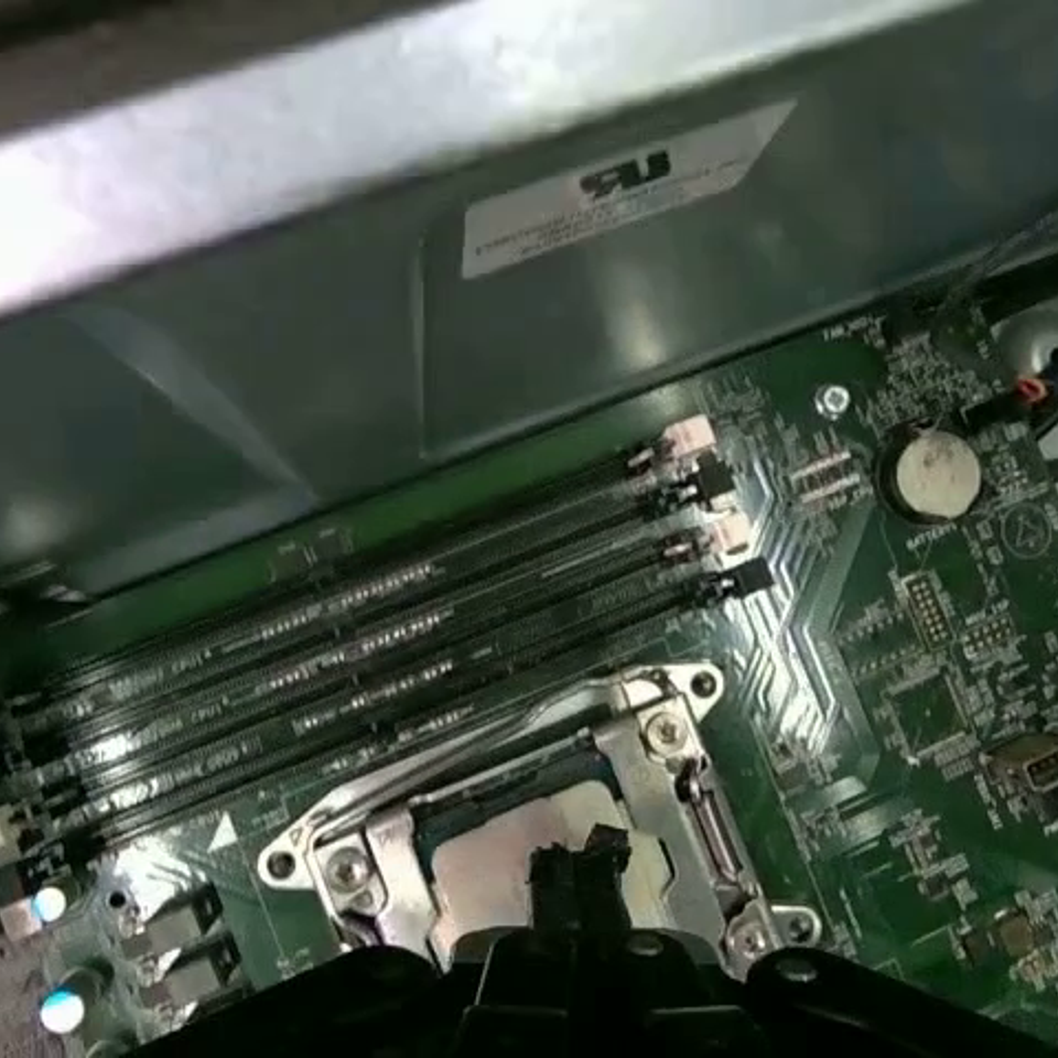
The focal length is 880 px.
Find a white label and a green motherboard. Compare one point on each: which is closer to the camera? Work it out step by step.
White label: pixel (624, 190), depth: about 7.9 cm
Green motherboard: pixel (964, 708), depth: about 19.6 cm
Depths: 7.9 < 19.6
Closer: white label
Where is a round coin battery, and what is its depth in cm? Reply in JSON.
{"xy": [931, 468], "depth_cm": 19.3}
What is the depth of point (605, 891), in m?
0.132
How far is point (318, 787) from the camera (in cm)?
17.8
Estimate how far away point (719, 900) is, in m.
0.181
